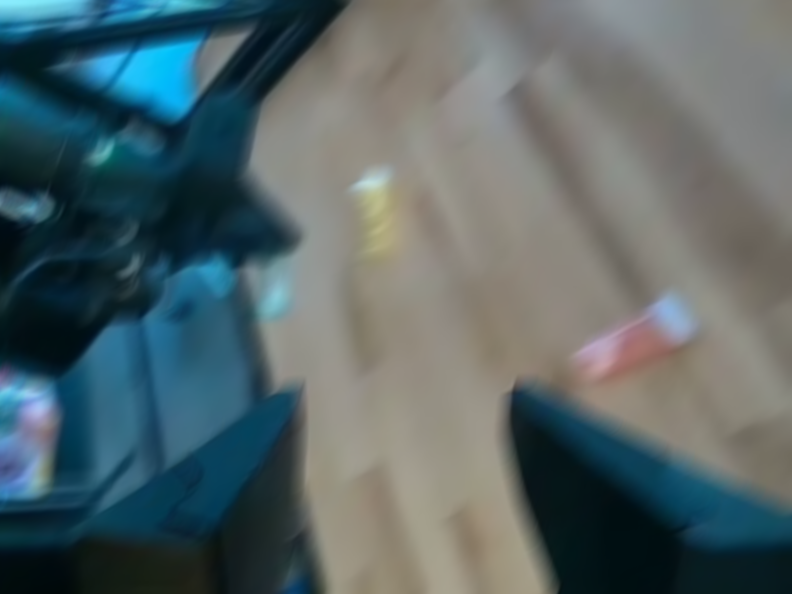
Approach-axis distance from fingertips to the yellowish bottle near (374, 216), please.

39.3 centimeters

